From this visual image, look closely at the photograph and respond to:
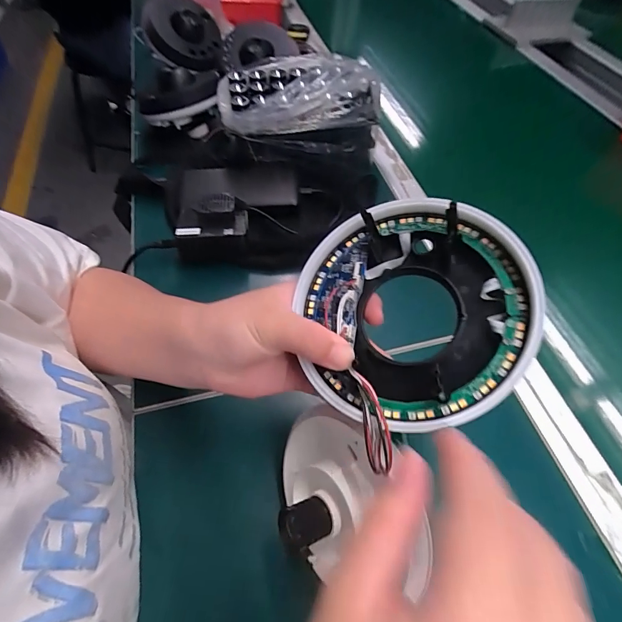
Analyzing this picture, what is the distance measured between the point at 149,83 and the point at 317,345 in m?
0.699

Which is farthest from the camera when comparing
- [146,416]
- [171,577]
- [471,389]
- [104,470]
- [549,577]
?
[146,416]

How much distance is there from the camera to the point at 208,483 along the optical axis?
0.330 meters

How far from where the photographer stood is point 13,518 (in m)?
0.184

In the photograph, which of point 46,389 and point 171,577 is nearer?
point 46,389

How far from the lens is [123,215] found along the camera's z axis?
0.522 m

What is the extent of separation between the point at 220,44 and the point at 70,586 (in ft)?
2.488

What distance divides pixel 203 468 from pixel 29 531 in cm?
15.3

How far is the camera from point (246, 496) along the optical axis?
326 millimetres

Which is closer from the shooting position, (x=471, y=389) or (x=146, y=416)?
(x=471, y=389)

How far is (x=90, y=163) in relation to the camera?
161.4 cm

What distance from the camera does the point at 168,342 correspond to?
252 millimetres

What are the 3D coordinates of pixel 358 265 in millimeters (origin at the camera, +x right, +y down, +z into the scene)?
(30, -29, 237)

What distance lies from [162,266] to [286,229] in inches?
6.17

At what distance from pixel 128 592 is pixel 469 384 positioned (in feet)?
0.799

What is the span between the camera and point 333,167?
0.538 meters

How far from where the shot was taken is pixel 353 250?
0.243 m

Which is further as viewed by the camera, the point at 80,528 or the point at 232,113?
the point at 232,113

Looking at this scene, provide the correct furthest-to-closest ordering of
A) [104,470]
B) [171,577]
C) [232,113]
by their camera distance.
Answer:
[232,113]
[171,577]
[104,470]

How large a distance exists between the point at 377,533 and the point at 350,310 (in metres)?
0.129

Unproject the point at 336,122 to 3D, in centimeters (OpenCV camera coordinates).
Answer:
(3.2, -24.2, 48.1)

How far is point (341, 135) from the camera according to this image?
490 mm

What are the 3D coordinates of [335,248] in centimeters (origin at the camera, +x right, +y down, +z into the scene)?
(1.6, -4.0, 24.5)
